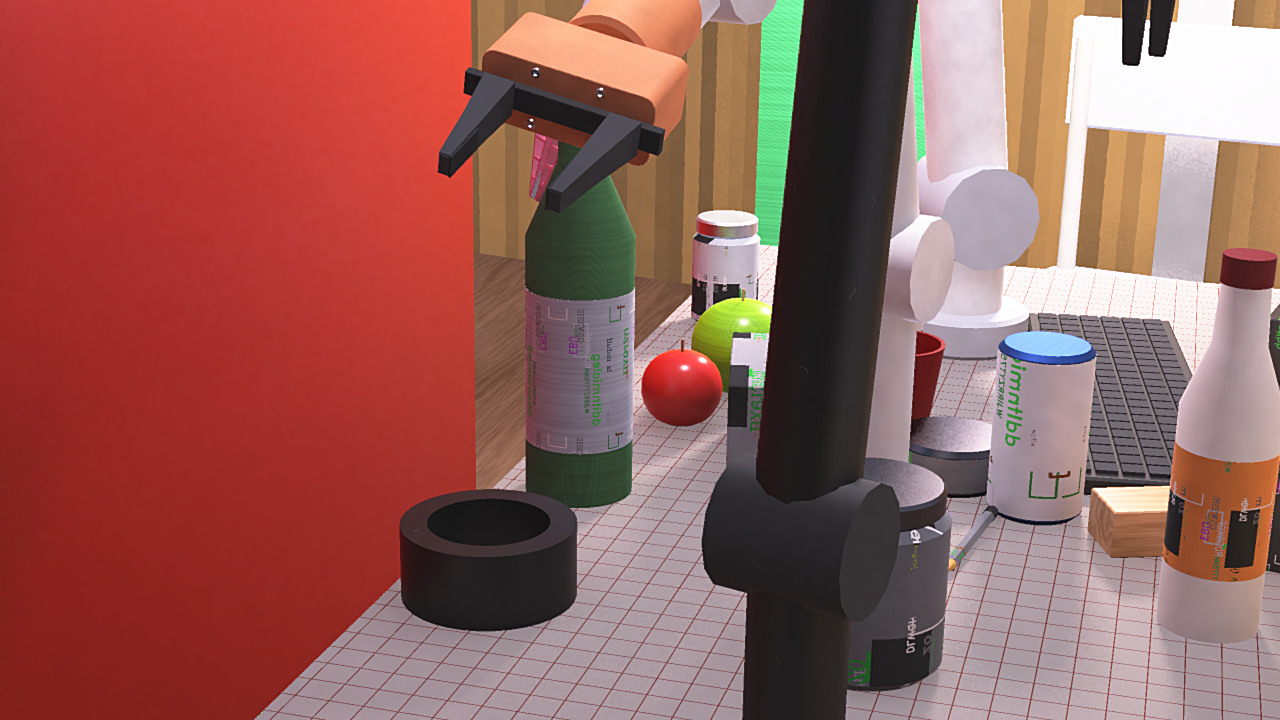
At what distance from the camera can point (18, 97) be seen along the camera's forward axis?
50.26 inches

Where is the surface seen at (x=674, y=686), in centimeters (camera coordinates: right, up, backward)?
(1.9, -18.3, -104.1)

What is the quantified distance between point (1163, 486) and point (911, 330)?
21.4cm

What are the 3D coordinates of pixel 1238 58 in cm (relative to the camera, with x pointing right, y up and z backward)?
(87.7, 44.2, -271.7)

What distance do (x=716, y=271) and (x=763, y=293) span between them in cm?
15.3

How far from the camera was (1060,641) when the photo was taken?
3.620ft

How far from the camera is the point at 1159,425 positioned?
143.0cm

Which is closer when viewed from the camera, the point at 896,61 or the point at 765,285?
the point at 896,61

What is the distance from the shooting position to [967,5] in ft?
5.12

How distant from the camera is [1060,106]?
13.187ft

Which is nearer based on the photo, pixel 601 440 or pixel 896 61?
pixel 896 61

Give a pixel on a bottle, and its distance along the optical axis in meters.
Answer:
(580, 347), 1.257 meters

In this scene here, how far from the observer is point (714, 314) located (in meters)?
1.51

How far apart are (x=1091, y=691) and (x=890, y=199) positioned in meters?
0.43

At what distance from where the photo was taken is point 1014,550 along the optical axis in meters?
1.23

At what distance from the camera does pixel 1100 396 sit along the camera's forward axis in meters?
1.50

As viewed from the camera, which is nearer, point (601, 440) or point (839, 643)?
point (839, 643)

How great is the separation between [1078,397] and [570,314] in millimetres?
347
